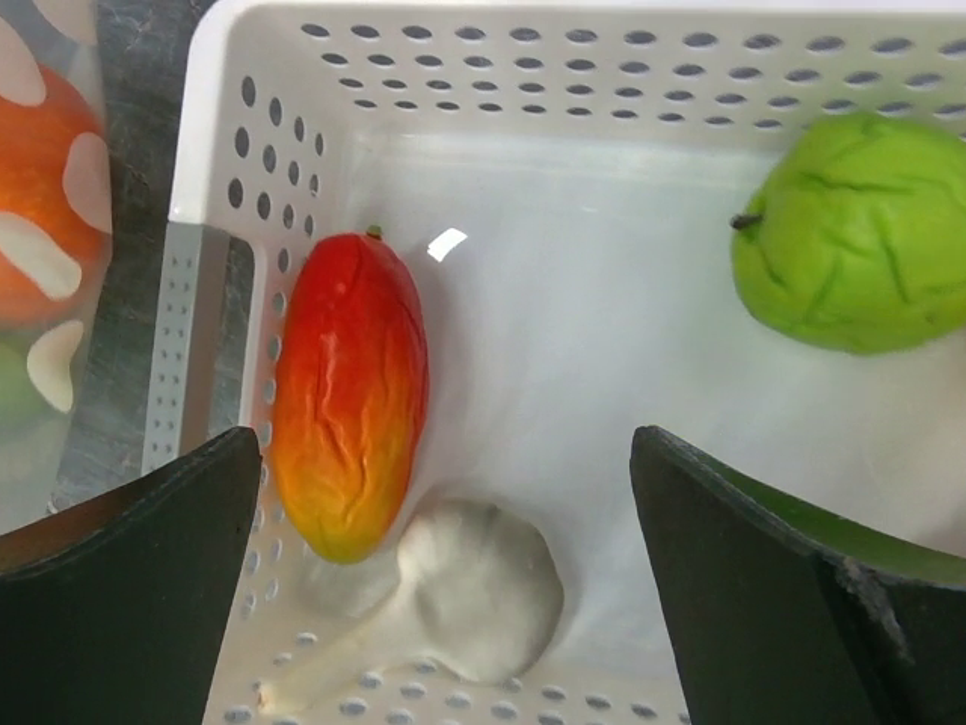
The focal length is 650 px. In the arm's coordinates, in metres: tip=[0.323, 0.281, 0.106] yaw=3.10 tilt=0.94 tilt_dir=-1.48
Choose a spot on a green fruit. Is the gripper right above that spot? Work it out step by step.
Green fruit: pixel (883, 237)
Going straight down, the gripper lands at: (490, 419)
Gap right in the picture ~ 0.107 m
Gap up in the picture ~ 0.049 m
Picture right, in the arm's axes = (cos(yaw), sin(yaw)) = (cos(3.10), sin(3.10)) = (-0.999, 0.042)
Picture up, in the arm's axes = (-sin(yaw), cos(yaw)) = (-0.042, -0.999)
Move = gap right * picture right + gap up * picture up = 0.107 * (-0.999, 0.042) + 0.049 * (-0.042, -0.999) = (-0.109, -0.044) m
Goal = tip + move = (0.323, 0.281) + (-0.109, -0.044) = (0.214, 0.237) m
Distance to move = sqrt((-0.109)**2 + (-0.044)**2) = 0.118 m
Lined up (within 0.02 m)? 0.118 >= 0.02, so no
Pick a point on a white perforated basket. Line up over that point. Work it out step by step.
White perforated basket: pixel (559, 135)
Going straight down, the gripper lands at: (490, 419)
Gap right in the picture ~ 0.026 m
Gap up in the picture ~ 0.102 m
Picture right, in the arm's axes = (cos(yaw), sin(yaw)) = (cos(3.10), sin(3.10)) = (-0.999, 0.042)
Picture up, in the arm's axes = (-sin(yaw), cos(yaw)) = (-0.042, -0.999)
Move = gap right * picture right + gap up * picture up = 0.026 * (-0.999, 0.042) + 0.102 * (-0.042, -0.999) = (-0.030, -0.101) m
Goal = tip + move = (0.323, 0.281) + (-0.030, -0.101) = (0.293, 0.180) m
Distance to move = sqrt((-0.030)**2 + (-0.101)**2) = 0.105 m
Lined up before the move (within 0.02 m)? 0.105 >= 0.02, so no
